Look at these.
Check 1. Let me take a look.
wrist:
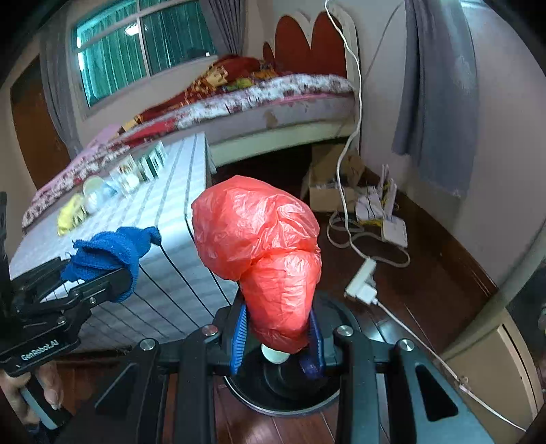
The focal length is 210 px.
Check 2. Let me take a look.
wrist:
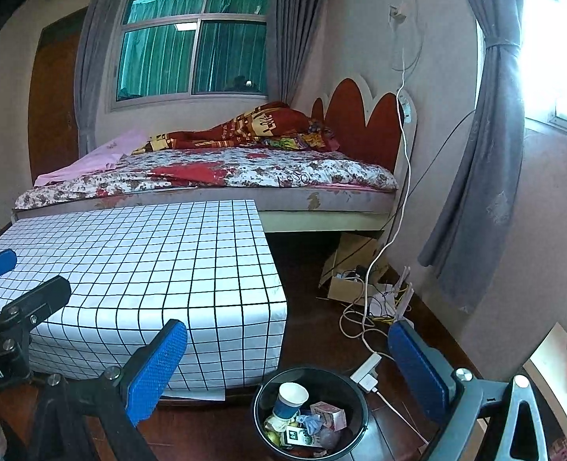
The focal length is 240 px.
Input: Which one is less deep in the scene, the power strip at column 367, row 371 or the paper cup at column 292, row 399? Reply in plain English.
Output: The nearer one is the paper cup.
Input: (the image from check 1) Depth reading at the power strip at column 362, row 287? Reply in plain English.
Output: Around 55.1 centimeters.
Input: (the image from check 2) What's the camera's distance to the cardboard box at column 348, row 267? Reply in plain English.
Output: Roughly 120.9 centimeters from the viewpoint.
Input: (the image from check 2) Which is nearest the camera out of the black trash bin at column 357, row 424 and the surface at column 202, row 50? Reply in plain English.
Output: Pretty sure it's the black trash bin at column 357, row 424.
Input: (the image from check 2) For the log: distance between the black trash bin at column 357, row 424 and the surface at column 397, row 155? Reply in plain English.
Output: Approximately 109.5 centimeters.
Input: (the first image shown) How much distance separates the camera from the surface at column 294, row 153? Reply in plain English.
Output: The camera is 102.2 centimeters from the surface at column 294, row 153.
